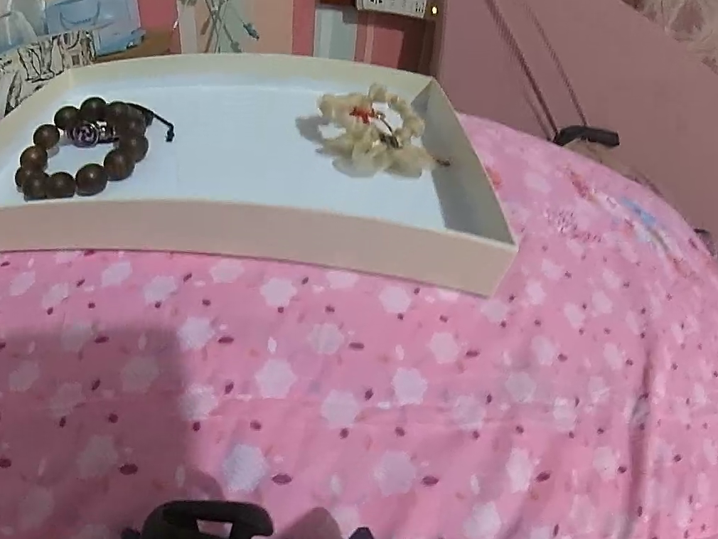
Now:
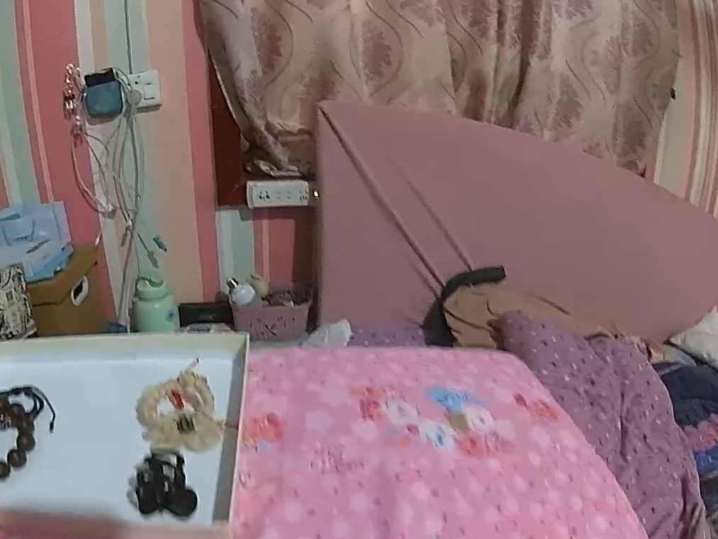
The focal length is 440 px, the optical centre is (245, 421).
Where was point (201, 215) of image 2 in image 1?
[299, 10]
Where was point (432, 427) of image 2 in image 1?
[643, 231]
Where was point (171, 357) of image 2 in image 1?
[330, 86]
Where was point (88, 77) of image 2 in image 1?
out of view
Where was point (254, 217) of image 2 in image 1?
[359, 22]
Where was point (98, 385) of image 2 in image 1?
[230, 104]
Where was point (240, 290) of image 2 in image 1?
hidden
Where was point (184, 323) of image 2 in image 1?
hidden
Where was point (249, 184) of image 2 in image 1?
out of view
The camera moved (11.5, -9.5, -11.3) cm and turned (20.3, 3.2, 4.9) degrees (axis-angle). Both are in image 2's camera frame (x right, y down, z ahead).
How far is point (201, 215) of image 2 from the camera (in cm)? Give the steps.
Match in image 1: (299, 10)
Lens distortion: too large to triangulate
Depth: about 97.6 cm
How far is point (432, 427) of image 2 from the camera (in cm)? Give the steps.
Match in image 1: (643, 231)
Lens distortion: too large to triangulate
Depth: about 38.4 cm
